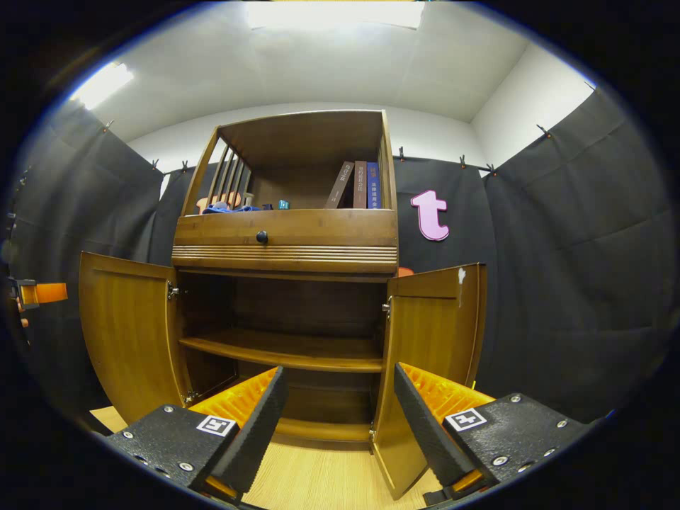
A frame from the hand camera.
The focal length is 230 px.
how far away is the shoe cabinet at (x=288, y=241) from the inner shelf at (x=285, y=352)
Use mm. No need to be exact. Reply in plain English.
The estimated distance from the shoe cabinet at (x=288, y=241) to the inner shelf at (x=285, y=352) is 343 mm.
Farther one, the shoe cabinet at (x=288, y=241) or the surface at (x=289, y=133)? Reply in plain English.
Measured from the camera, the farther of the shoe cabinet at (x=288, y=241) and the surface at (x=289, y=133) is the surface at (x=289, y=133).
Tell me how far it is between the surface at (x=289, y=133) and the surface at (x=356, y=215). Use mm. No need to be exact. Reply in plain English.
The segment joining the surface at (x=289, y=133) and the surface at (x=356, y=215) has a length of 550 mm.
Does the inner shelf at (x=285, y=352) lie beyond 200 mm of the camera? (yes/no)
yes
For this image, determine the depth of the surface at (x=352, y=246). Use mm. No need to be exact. Reply in plain English.
The surface at (x=352, y=246) lies at roughly 478 mm from the camera.
At what distance from the camera does the surface at (x=431, y=170) appear, in mm? No need to be exact. Reply in plain English.
Seen from the camera, the surface at (x=431, y=170) lies at a depth of 1189 mm.
dist the surface at (x=465, y=138) to the surface at (x=523, y=328), in mm? No need to be exact. Reply in plain English.
The real-world distance between the surface at (x=465, y=138) and the surface at (x=523, y=328) is approximately 2374 mm.
